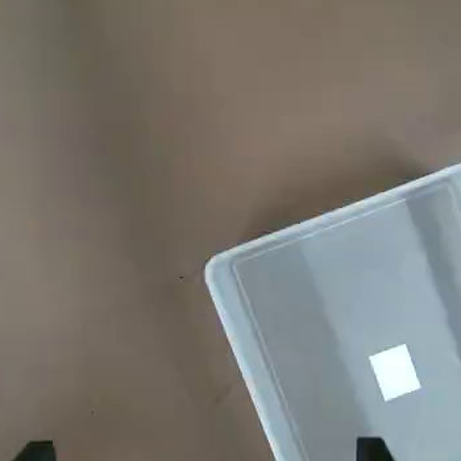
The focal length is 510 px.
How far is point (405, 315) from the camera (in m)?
0.465
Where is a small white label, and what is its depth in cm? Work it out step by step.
Pixel: (395, 373)
Edge pixels: (386, 349), (403, 394)
Span in the image = √((403 − 386)² + (394 − 349)²) = 48 px
True span ≈ 4.6 cm
Depth = focal length × true span ÷ span in the image = 510 × 4.6 ÷ 48 = 48.9 cm
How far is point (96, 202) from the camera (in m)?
0.465
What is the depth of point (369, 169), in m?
0.457
